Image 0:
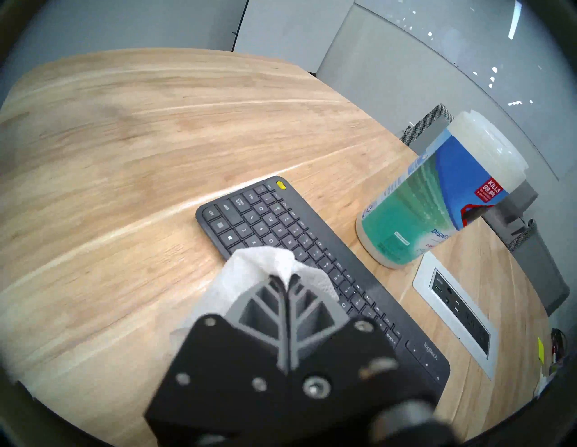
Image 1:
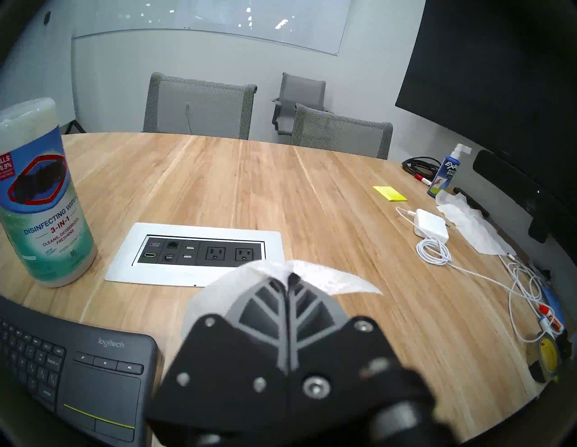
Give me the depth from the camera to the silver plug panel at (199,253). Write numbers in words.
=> thirteen inches
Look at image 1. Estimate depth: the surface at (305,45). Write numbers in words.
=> seventy-seven inches
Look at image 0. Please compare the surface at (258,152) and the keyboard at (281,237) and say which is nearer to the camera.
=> the keyboard at (281,237)
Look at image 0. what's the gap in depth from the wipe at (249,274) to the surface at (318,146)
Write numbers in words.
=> thirteen inches
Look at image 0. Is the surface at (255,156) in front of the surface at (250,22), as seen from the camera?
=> yes
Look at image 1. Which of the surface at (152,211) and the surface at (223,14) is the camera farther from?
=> the surface at (223,14)
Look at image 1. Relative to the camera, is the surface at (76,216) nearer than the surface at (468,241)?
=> yes
